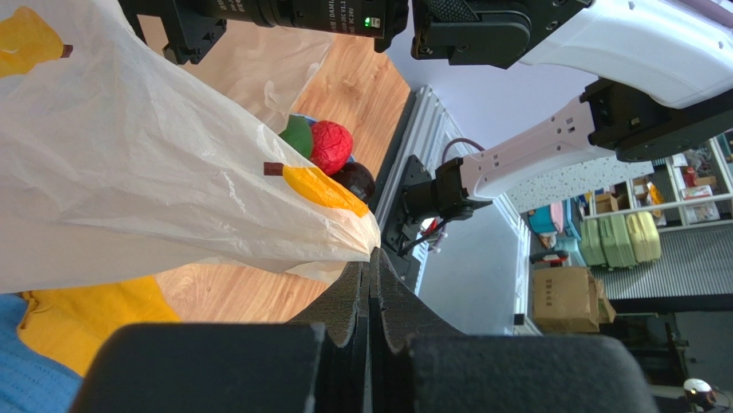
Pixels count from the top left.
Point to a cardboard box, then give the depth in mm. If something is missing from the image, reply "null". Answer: 563,302, 2964 millimetres
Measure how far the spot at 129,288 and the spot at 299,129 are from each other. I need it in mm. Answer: 221
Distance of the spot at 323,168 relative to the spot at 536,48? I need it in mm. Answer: 291
